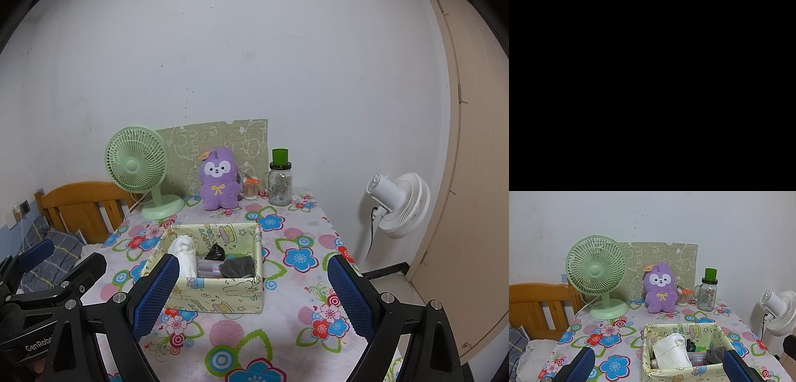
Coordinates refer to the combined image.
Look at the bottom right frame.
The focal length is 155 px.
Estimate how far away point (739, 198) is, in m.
0.576
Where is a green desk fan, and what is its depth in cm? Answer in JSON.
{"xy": [598, 274], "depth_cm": 46.3}
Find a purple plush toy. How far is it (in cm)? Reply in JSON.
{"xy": [660, 289], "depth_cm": 62.6}
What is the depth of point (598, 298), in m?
0.726
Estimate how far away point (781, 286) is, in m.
0.818
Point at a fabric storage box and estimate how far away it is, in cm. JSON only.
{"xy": [682, 376], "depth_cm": 25.0}
